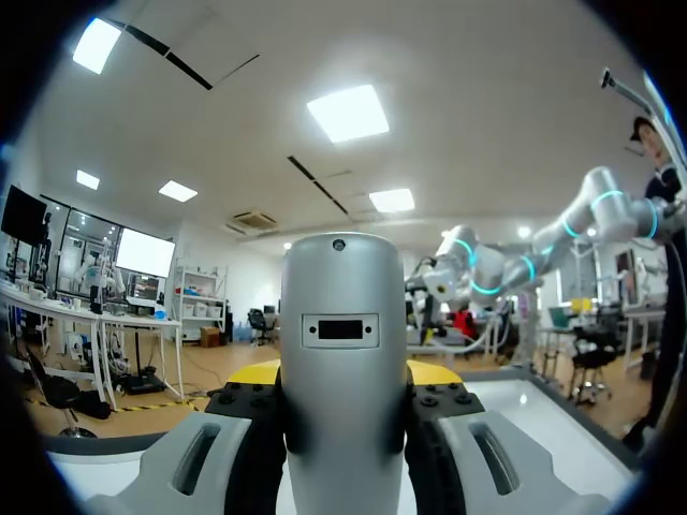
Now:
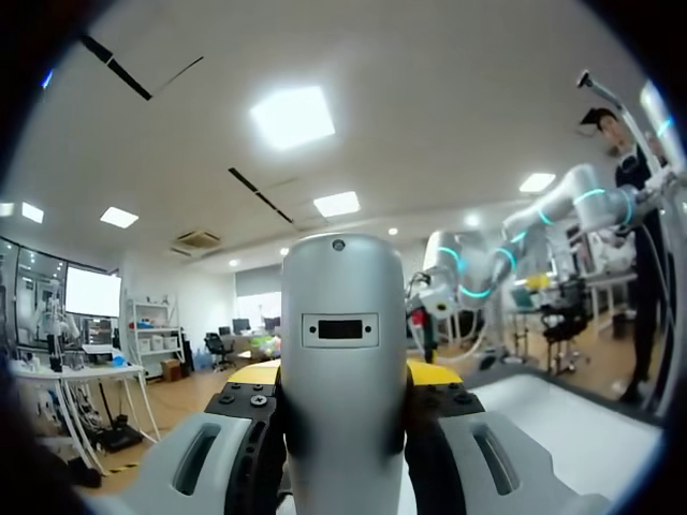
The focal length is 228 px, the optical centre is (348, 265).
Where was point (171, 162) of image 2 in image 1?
[231, 146]
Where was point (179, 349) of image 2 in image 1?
[221, 319]
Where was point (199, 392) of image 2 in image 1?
[232, 360]
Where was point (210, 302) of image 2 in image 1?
[260, 279]
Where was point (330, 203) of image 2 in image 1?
[384, 198]
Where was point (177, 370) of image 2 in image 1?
[215, 338]
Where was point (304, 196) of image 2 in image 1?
[360, 189]
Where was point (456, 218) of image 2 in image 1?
[509, 227]
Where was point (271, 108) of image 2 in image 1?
[326, 104]
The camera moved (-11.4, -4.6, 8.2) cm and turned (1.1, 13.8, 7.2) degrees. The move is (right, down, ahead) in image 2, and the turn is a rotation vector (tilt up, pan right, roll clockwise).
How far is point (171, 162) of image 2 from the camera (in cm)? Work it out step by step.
Same point in image 1: (231, 146)
Lens distortion: too large to triangulate
Depth by eye ≈ 162.8 cm
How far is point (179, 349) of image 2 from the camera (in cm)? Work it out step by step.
Same point in image 1: (221, 319)
Lens distortion: too large to triangulate
Depth by eye ≈ 346.1 cm
